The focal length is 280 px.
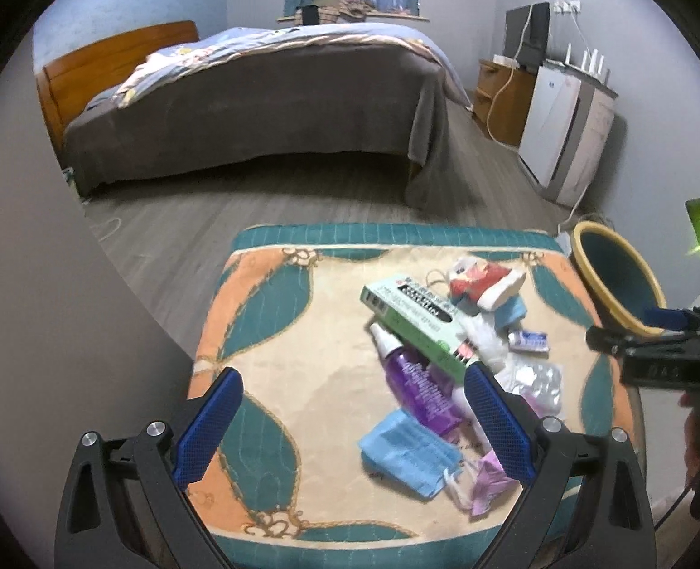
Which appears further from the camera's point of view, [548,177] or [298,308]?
[548,177]

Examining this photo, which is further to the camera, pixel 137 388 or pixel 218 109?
pixel 218 109

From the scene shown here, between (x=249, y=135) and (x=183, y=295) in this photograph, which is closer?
(x=183, y=295)

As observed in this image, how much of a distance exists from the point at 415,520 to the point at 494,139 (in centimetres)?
178.4

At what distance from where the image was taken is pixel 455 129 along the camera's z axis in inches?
56.05

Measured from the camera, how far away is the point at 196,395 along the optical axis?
231 millimetres

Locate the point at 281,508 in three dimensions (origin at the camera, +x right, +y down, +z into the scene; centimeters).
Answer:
(-5.7, 18.2, 16.8)

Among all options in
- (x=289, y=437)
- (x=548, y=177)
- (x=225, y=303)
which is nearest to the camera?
(x=289, y=437)

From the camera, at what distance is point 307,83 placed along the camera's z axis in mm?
645

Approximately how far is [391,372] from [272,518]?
17.0 cm

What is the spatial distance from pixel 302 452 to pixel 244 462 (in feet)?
0.17

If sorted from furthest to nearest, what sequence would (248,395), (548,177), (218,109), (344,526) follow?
1. (548,177)
2. (218,109)
3. (248,395)
4. (344,526)

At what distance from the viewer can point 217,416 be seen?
0.08 metres

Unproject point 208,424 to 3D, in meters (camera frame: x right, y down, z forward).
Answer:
(-0.046, 0.045, 0.074)

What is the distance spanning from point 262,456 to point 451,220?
785 millimetres

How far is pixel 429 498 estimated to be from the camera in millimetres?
173

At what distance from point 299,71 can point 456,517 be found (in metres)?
0.96

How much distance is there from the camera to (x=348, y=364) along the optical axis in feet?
0.86

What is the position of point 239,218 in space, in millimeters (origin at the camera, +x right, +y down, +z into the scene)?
(-339, -203, 794)

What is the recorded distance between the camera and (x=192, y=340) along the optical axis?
530mm

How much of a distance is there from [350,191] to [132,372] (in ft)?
2.64

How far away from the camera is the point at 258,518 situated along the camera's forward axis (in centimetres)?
15.9

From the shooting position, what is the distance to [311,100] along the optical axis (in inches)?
26.76
